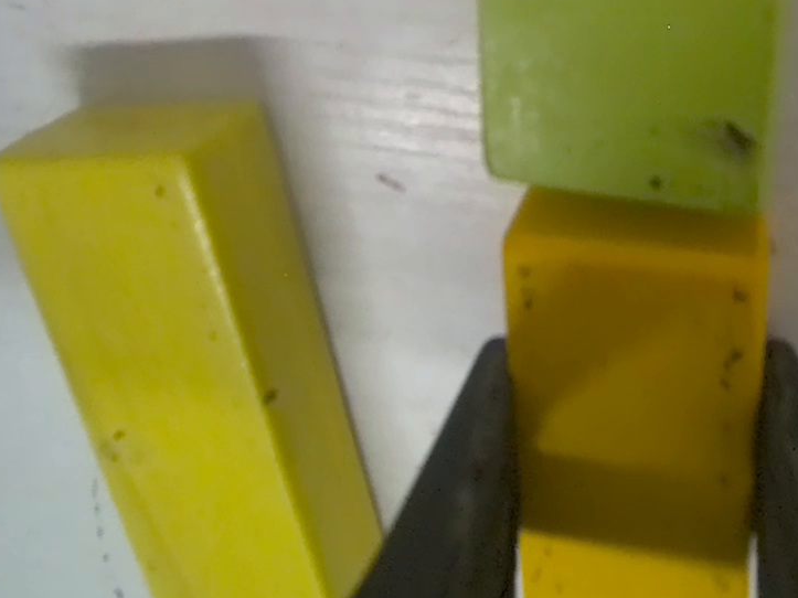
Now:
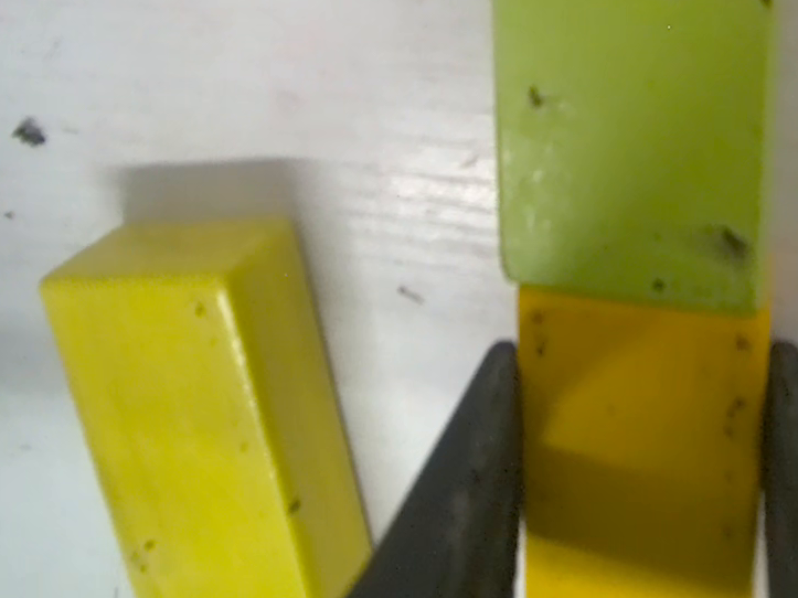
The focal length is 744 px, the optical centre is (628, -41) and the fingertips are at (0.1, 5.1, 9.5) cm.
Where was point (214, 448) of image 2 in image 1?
[182, 337]
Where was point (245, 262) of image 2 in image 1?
[208, 142]
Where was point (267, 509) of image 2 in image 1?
[241, 399]
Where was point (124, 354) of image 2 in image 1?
[81, 240]
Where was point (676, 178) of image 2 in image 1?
[677, 66]
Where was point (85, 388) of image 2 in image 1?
[42, 275]
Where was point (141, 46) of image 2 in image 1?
out of view
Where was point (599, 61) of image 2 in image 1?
out of view
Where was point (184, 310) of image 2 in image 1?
[143, 191]
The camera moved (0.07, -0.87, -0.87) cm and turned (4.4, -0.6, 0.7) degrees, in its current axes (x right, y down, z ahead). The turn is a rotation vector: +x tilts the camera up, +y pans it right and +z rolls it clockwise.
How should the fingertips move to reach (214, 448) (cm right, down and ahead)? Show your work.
In image 1: (182, 337)
Lens distortion: small
Corrected for the turn = (182, 337) rotated by (-4.4, 0.6, -0.7) degrees = (178, 415)
Disparity in x = 178 − 214 = -36 px
Pixels from centre = 178 − 628 = -450 px
Depth = (focal length × move right − pixels from centre × move ahead) / disparity = (744 × 0.07 − (-450) × (-0.87)) / (-36) = (52.08 − 391.5) / (-36) = -339.42 / (-36) = 9.4 cm
Right of the camera ≈ -5.3 cm
Down from the camera ≈ 5.8 cm
Offset = (right, down, depth) − fingertips = (-5.3, 5.8, 9.4) − (0.1, 5.1, 9.5) = (-5.4, 0.7, -0.1) cm
If I closed now, would that point be between the fingertips? no
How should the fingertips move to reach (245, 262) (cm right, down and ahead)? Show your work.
In image 1: (208, 142)
Lens distortion: small, but non-square pixels can throw off triangulation
Depth by eye ≈ 9.6 cm
Right of the camera ≈ -5.0 cm
Down from the camera ≈ 3.7 cm
Offset = (right, down, depth) − fingertips = (-5.0, 3.7, 9.6) − (0.1, 5.1, 9.5) = (-5.1, -1.4, 0.1) cm
If I closed now, would that point be between the fingertips? no
